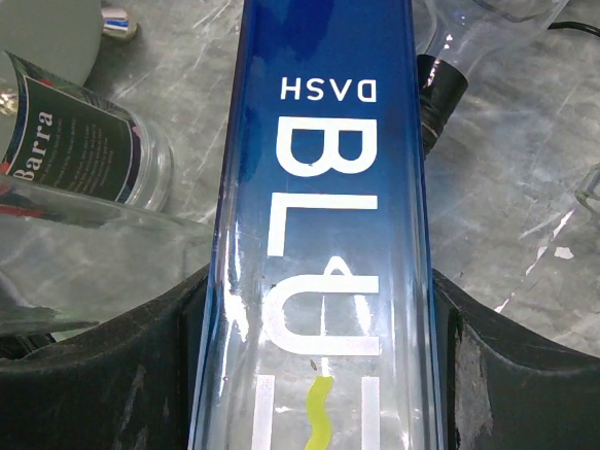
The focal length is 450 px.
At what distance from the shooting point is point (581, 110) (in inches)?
8.83

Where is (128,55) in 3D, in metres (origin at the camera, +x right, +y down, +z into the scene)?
(-0.135, -0.135, 0.367)

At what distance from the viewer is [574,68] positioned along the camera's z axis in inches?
9.01

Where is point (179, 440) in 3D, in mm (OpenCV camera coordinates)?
(-27, 48, 104)

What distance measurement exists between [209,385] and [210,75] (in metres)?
0.270

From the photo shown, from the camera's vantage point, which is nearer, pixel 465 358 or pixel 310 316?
pixel 465 358

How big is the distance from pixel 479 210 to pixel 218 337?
0.584 ft

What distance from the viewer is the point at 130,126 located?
29.8cm

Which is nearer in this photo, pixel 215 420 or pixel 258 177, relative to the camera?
pixel 215 420

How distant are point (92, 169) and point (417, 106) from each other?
20.4cm

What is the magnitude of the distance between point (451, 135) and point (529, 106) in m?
0.045

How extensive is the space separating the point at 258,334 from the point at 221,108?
242 millimetres

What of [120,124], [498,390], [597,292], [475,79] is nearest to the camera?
[498,390]

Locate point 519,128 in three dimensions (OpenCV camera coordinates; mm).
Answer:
(122, -54, 236)

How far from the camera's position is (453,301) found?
0.348ft

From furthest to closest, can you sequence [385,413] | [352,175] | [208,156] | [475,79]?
1. [208,156]
2. [475,79]
3. [352,175]
4. [385,413]

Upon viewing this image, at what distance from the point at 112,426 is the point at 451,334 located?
0.071 metres

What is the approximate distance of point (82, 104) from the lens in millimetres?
265

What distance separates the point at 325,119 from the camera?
0.132 meters

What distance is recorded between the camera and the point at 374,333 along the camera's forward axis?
108 mm

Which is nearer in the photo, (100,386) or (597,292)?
(100,386)

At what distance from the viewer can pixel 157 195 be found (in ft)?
1.054

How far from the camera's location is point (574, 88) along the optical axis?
0.227 m
